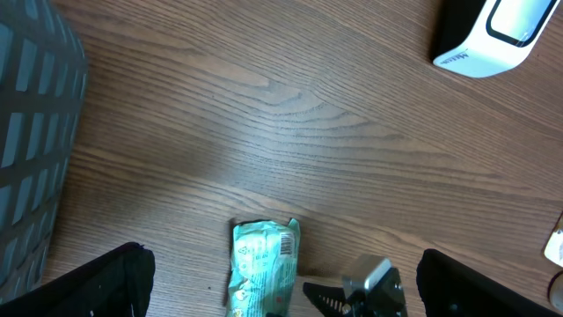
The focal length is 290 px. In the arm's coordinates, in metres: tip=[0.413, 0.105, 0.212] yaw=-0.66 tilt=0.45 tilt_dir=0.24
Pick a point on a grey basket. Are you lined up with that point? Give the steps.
Grey basket: at (44, 62)
Spot straight below the gripper: (222, 169)
Offset right in the image ≈ -0.105 m
Offset up in the image ≈ 0.078 m
Image right, in the arm's axes = (cos(yaw), sin(yaw)) = (cos(-0.66), sin(-0.66)) = (0.790, -0.613)
Image up, in the arm's axes = (-sin(yaw), cos(yaw)) = (0.613, 0.790)
Move = offset right × image right + offset up × image up = -0.105 × (0.790, -0.613) + 0.078 × (0.613, 0.790) = (-0.035, 0.126) m
Target = tip + move = (0.413, 0.105) + (-0.035, 0.126) = (0.378, 0.231) m
Distance to move = √((-0.035)² + 0.126²) = 0.131 m
Lined up (within 0.02 m)? 0.131 ≥ 0.02, so no
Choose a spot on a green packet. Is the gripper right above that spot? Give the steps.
Green packet: at (266, 240)
Spot straight below the gripper: (222, 169)
Offset right in the image ≈ 0.044 m
Offset up in the image ≈ -0.075 m
Image right, in the arm's axes = (cos(yaw), sin(yaw)) = (cos(-0.66), sin(-0.66)) = (0.790, -0.613)
Image up, in the arm's axes = (-sin(yaw), cos(yaw)) = (0.613, 0.790)
Move = offset right × image right + offset up × image up = 0.044 × (0.790, -0.613) + (-0.075) × (0.613, 0.790) = (-0.011, -0.086) m
Target = tip + move = (0.413, 0.105) + (-0.011, -0.086) = (0.402, 0.019) m
Distance to move = √((-0.011)² + (-0.086)²) = 0.087 m
Lined up (within 0.02 m)? 0.087 ≥ 0.02, so no
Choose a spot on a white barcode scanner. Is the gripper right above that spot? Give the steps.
White barcode scanner: at (491, 30)
Spot straight below the gripper: (222, 169)
Offset right in the image ≈ 0.276 m
Offset up in the image ≈ 0.151 m
Image right, in the arm's axes = (cos(yaw), sin(yaw)) = (cos(-0.66), sin(-0.66)) = (0.790, -0.613)
Image up, in the arm's axes = (-sin(yaw), cos(yaw)) = (0.613, 0.790)
Move = offset right × image right + offset up × image up = 0.276 × (0.790, -0.613) + 0.151 × (0.613, 0.790) = (0.311, -0.050) m
Target = tip + move = (0.413, 0.105) + (0.311, -0.050) = (0.724, 0.055) m
Distance to move = √(0.311² + (-0.050)²) = 0.315 m
Lined up (within 0.02 m)? 0.315 ≥ 0.02, so no
